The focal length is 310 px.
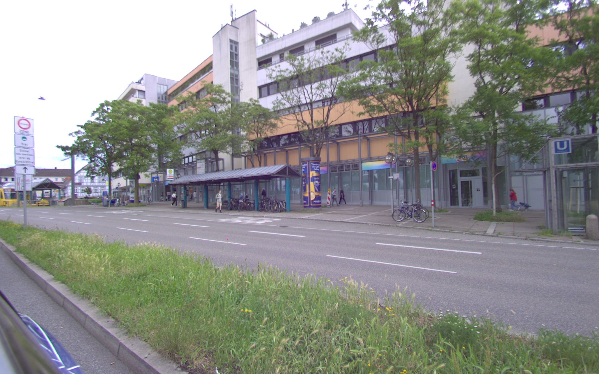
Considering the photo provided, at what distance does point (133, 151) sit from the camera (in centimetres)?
3754

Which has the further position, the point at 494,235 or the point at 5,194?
the point at 5,194

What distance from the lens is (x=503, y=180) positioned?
80.0 ft

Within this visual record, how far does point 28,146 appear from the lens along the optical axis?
36.3 feet

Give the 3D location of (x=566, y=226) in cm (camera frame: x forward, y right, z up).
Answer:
(1164, 1016, -147)

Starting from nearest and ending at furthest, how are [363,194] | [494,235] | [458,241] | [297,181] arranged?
[458,241], [494,235], [363,194], [297,181]

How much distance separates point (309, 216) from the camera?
2108 cm

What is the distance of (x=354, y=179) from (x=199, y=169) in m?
20.9

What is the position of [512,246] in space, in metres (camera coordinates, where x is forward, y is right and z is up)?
(9.33, 6.53, -1.78)

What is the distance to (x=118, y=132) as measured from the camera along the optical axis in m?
34.1

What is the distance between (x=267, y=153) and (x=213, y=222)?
19.7m

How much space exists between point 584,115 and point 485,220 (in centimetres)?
609

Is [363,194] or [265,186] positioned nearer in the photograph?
[363,194]

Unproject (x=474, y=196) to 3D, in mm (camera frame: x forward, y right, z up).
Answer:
(25471, 14673, -803)

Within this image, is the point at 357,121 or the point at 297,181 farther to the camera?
the point at 297,181

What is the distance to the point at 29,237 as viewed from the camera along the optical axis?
8.72m

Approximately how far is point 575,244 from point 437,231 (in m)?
4.49

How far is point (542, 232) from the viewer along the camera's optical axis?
11.5 meters

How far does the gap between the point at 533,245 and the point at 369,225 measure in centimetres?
714

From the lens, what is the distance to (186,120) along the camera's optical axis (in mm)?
36983

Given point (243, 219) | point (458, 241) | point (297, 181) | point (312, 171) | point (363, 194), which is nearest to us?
point (458, 241)

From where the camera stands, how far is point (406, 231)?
1360 centimetres

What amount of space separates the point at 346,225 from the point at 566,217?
897 centimetres
